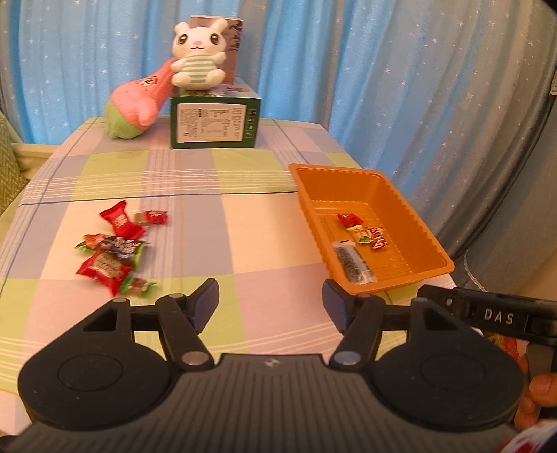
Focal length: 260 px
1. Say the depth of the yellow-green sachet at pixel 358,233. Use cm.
43.1 cm
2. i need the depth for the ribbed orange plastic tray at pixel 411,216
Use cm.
42.0 cm
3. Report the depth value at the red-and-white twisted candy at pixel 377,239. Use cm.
42.3 cm
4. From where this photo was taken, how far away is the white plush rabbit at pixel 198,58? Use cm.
47.0 cm
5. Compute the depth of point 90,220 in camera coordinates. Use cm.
35.6 cm
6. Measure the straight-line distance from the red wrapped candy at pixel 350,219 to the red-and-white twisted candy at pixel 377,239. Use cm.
6.1 cm
